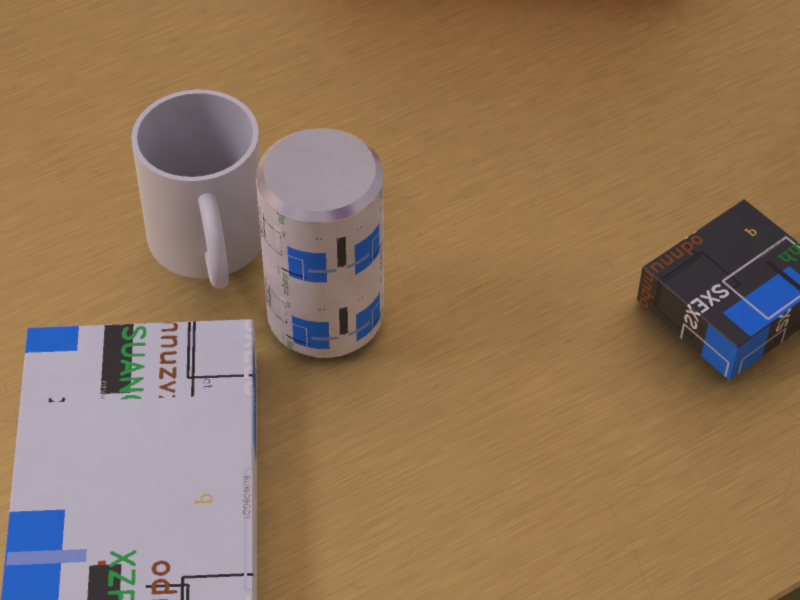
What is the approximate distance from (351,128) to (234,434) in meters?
0.261

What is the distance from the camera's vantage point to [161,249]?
1.031m

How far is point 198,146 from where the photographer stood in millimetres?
1049

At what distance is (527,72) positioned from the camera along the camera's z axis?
1146mm

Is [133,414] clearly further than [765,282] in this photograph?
No

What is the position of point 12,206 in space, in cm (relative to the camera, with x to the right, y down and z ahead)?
(-23.1, -5.6, 107.2)

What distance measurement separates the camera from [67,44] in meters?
1.160

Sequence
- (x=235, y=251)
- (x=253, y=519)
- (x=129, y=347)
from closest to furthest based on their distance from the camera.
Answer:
(x=253, y=519) → (x=129, y=347) → (x=235, y=251)

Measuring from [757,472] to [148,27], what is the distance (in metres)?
0.494

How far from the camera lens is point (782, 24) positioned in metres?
1.176

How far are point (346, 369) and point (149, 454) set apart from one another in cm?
13.1

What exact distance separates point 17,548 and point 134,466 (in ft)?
0.236

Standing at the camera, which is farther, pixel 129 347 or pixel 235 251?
pixel 235 251

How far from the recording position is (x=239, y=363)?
0.958 metres

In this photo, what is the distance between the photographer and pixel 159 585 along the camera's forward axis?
0.873m

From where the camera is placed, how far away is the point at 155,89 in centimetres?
113.5

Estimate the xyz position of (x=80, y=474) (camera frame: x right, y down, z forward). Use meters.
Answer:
(-0.162, 0.089, 0.913)
